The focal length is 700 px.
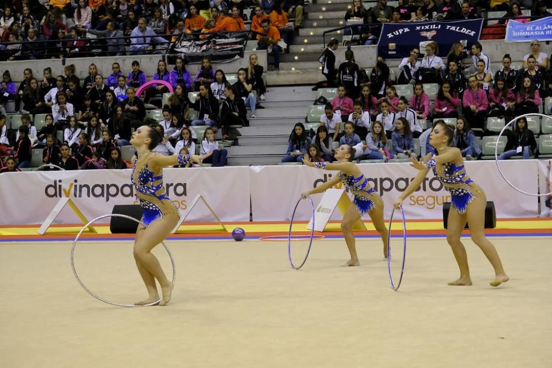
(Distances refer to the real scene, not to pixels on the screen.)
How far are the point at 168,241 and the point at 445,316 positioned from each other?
691cm

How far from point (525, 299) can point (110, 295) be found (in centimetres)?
384

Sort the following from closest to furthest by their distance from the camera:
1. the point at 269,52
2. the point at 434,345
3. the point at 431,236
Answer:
the point at 434,345
the point at 431,236
the point at 269,52

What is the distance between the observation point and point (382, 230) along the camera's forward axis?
8977 mm

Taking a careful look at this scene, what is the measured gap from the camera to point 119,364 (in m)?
4.25

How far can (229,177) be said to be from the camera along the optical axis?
14.0 metres

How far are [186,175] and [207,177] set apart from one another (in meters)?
0.43

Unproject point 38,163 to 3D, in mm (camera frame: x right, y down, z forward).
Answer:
(-5792, -498, 17156)

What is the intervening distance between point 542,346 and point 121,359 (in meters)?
2.68

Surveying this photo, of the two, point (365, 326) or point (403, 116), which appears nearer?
point (365, 326)

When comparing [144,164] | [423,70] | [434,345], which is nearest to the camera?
[434,345]

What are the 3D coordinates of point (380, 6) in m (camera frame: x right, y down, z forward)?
(2.84, -4.83, 19.11)

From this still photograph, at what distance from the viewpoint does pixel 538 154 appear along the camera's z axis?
48.4ft

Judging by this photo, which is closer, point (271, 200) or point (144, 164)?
point (144, 164)

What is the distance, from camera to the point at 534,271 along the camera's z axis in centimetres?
768

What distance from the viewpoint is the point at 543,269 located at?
7.81 m

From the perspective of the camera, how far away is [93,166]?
15.4m

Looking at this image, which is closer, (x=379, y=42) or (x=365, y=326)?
(x=365, y=326)

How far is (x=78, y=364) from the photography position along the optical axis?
429 cm

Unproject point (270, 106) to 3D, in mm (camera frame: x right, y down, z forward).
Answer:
(-138, -2029, 18484)

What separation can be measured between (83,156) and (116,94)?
2846 mm

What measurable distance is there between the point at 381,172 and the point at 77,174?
20.1ft

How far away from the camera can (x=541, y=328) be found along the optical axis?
5020 mm
